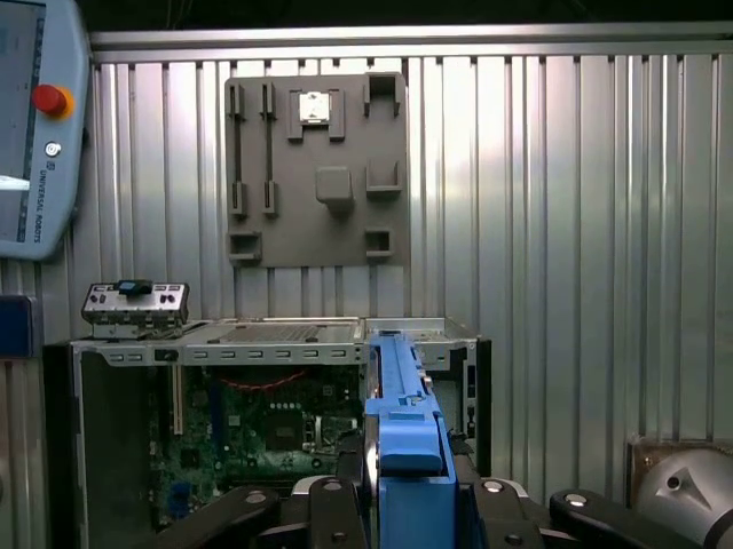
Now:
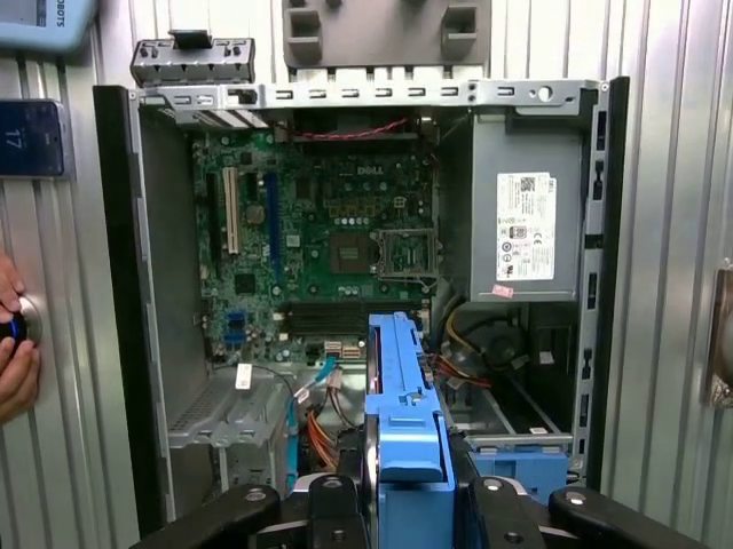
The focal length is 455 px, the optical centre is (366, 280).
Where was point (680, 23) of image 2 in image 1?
[574, 230]
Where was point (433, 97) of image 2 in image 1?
[325, 358]
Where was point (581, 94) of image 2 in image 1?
[450, 354]
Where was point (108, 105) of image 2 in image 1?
[55, 359]
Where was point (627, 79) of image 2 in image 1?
[489, 342]
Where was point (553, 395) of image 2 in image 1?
out of view
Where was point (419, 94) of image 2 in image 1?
[313, 355]
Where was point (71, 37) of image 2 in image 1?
[45, 250]
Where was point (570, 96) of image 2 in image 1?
[441, 356]
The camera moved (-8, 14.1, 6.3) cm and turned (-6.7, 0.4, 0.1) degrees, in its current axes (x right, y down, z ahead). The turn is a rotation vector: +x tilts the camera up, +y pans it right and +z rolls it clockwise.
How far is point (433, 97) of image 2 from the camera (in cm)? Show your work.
Same point in image 1: (325, 358)
Lens distortion: small
Corrected for the turn = (325, 358) rotated by (6.7, -0.4, -0.1) degrees = (322, 304)
Parallax in y = 304 - 97 = 207 px
Pixels from centre = 304 - 280 = 24 px
Depth = (focal length · move down - pixels from centre · move ahead) / parallax = (455 · 14.1 - 24 · 6.3) / 207 = (6415.5 - 151.2) / 207 = 6264.3 / 207 = 30.3 cm
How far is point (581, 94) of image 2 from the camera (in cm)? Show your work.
Same point in image 1: (450, 354)
Lens distortion: small
Corrected for the turn = (450, 354) rotated by (6.7, -0.4, -0.1) degrees = (446, 300)
Parallax in y = 300 - 94 = 206 px
Pixels from centre = 300 - 280 = 20 px
Depth = (focal length · move down - pixels from centre · move ahead) / parallax = (455 · 14.1 - 20 · 6.3) / 206 = (6415.5 - 126) / 206 = 6289.5 / 206 = 30.5 cm
